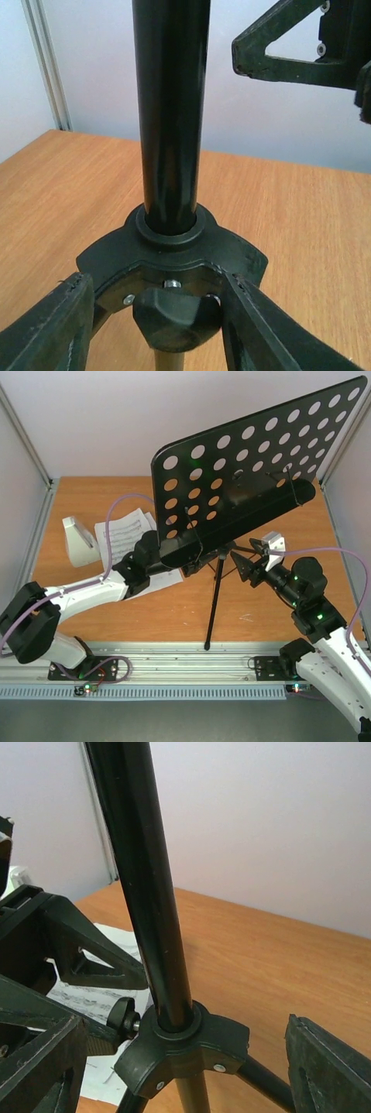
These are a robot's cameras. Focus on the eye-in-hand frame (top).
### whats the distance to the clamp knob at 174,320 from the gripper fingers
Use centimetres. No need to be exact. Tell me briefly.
1 centimetre from the fingertips.

